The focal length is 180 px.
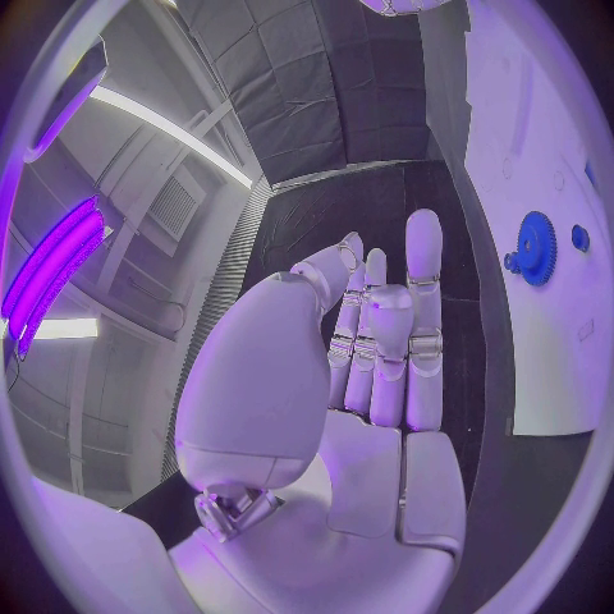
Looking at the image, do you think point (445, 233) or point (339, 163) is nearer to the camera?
point (445, 233)

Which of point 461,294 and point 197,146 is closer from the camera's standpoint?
point 461,294

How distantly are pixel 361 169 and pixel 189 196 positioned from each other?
1704 millimetres

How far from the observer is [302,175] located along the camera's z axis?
1.200 m

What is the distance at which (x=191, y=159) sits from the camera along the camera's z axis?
4.628 ft

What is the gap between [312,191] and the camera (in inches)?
44.47

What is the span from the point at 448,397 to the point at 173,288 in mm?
2110

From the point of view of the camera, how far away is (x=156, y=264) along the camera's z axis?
4.207 feet

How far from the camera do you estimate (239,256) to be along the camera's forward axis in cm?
122.6

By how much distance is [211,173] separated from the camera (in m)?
1.713

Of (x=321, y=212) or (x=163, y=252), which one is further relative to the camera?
(x=163, y=252)

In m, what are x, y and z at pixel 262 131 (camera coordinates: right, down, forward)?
(-0.315, -0.948, 0.912)

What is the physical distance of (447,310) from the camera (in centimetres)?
61.7

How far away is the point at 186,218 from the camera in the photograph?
4.766 feet

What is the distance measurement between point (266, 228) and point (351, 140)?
76.2 centimetres

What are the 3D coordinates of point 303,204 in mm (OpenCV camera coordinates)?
(-42, -573, 1116)

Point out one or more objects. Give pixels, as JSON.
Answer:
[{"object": "gear", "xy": [536, 247]}]

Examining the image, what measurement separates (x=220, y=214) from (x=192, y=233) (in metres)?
0.349
